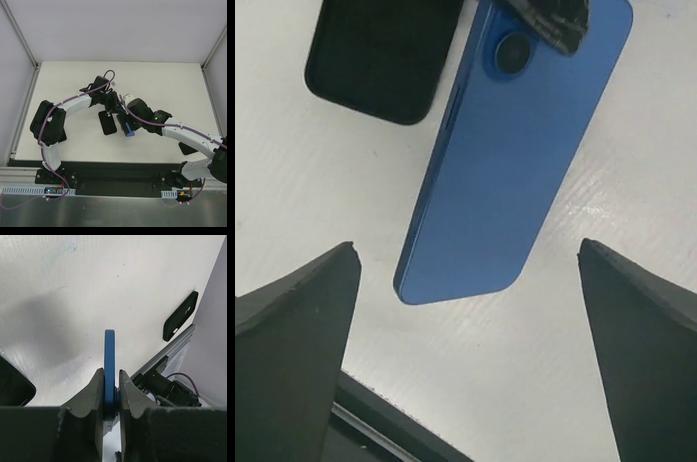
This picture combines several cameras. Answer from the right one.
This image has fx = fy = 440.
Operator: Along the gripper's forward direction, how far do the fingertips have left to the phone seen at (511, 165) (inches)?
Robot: Approx. 1.7 inches.
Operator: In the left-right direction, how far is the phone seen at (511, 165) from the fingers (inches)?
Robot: 0.7 inches to the right.
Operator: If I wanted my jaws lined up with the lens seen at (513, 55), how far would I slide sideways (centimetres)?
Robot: 1.6 centimetres to the right.
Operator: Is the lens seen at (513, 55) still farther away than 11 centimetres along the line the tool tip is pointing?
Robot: No.
